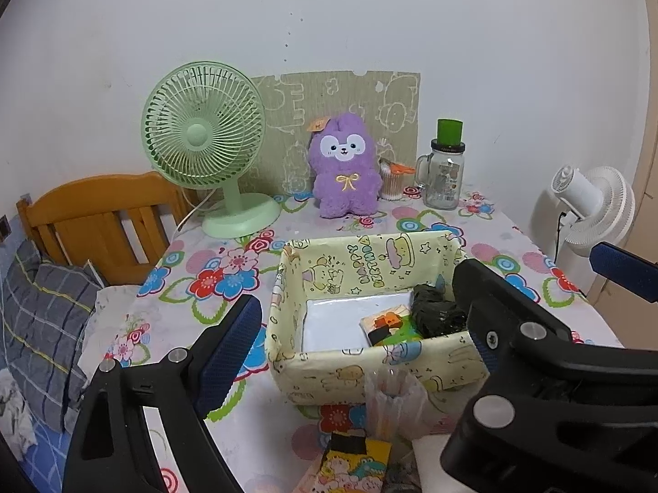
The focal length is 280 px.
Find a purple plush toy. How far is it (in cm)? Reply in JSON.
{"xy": [341, 156], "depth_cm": 53.5}
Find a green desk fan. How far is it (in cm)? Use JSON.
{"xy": [202, 125], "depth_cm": 34.7}
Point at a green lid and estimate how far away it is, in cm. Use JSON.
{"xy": [447, 128], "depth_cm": 51.0}
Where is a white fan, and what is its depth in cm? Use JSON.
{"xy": [601, 201], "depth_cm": 57.8}
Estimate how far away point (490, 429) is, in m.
0.035
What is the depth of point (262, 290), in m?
0.372
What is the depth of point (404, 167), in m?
0.577
